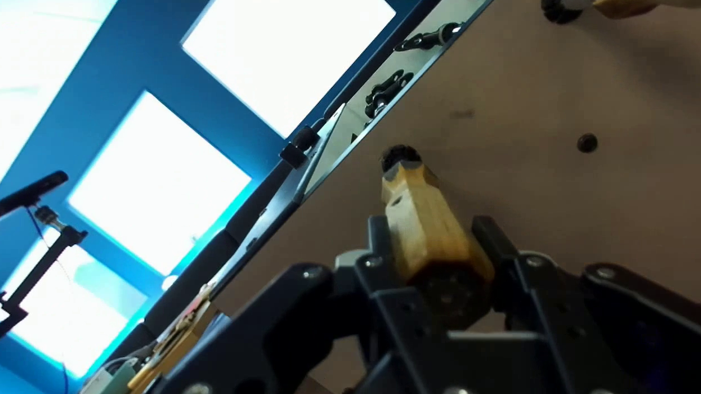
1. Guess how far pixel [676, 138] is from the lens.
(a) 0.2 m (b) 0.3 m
(b)
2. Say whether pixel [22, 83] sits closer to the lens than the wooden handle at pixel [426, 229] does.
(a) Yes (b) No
(b)
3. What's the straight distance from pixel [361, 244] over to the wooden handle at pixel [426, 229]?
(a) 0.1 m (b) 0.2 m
(b)
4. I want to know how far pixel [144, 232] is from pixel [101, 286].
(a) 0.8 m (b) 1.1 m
(a)
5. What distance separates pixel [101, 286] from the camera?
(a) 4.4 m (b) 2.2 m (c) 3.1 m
(a)
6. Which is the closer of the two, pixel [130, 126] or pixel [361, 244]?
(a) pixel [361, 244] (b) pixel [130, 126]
(a)
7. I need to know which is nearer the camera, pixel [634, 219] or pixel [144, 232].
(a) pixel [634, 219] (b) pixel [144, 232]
(a)
